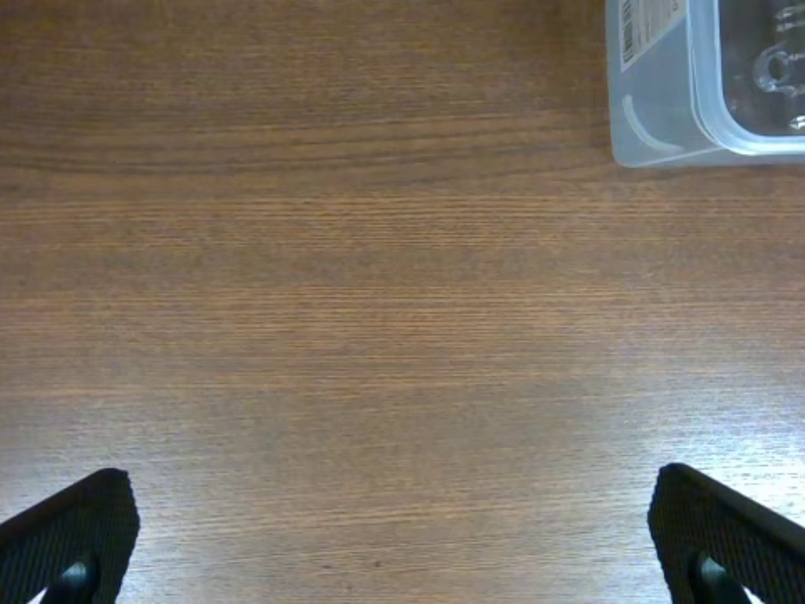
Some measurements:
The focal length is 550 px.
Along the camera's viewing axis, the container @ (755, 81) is 27.1 centimeters out.
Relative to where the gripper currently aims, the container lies 18.0 centimeters right and 5.3 centimeters up.
